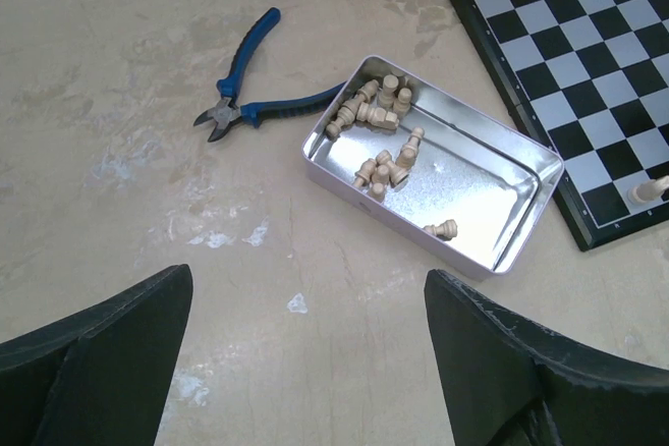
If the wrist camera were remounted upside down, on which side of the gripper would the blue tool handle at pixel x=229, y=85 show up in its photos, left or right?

right

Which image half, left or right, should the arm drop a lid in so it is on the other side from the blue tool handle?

right

